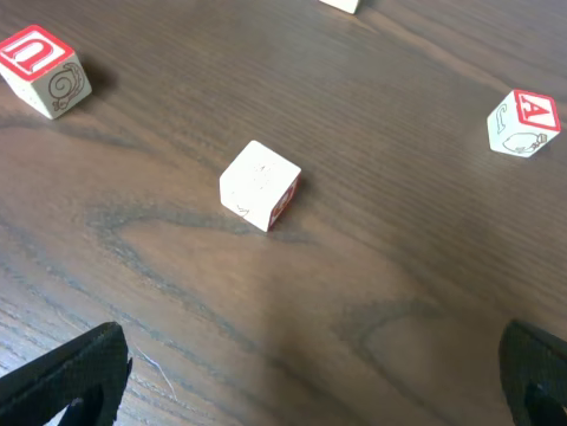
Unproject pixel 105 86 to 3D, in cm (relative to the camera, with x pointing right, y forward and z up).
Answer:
(-10.7, 23.7, 7.6)

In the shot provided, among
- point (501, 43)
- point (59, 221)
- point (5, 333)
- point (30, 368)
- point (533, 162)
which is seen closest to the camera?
point (30, 368)

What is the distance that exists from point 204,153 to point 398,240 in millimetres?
123

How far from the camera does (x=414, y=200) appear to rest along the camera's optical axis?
0.228 meters

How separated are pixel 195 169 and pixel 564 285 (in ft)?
0.742

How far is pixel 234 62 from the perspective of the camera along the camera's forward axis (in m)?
0.258

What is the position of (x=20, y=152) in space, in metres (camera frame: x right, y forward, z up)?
(-0.140, 0.213, 0.033)

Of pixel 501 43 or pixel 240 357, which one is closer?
pixel 240 357

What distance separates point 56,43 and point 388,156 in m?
0.197

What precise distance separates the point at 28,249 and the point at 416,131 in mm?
231

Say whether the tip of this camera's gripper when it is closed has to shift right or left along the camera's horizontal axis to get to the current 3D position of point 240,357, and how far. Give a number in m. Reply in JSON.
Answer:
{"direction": "left", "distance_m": 0.026}

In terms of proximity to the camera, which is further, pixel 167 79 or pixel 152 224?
pixel 167 79

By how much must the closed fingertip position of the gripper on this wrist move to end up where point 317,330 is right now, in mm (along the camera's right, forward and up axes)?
(11, 95, -24)

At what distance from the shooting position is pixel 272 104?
0.246 m

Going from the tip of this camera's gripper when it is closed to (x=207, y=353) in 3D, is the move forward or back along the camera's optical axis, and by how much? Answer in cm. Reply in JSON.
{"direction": "forward", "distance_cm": 8.6}

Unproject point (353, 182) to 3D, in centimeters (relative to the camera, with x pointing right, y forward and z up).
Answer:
(4.3, 22.9, 1.8)

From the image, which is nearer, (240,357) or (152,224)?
(240,357)

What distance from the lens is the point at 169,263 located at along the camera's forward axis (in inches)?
7.73

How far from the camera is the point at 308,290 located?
198mm

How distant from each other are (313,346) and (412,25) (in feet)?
0.843

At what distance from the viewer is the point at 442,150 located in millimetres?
247

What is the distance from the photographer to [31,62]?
20.2 centimetres

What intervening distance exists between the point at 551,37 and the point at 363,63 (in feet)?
0.606

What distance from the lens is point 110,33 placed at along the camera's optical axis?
25.5 cm

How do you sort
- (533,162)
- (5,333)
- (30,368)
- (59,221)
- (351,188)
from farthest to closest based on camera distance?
(533,162) → (351,188) → (59,221) → (5,333) → (30,368)

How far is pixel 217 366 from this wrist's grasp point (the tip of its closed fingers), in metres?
0.098

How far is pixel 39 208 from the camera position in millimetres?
201
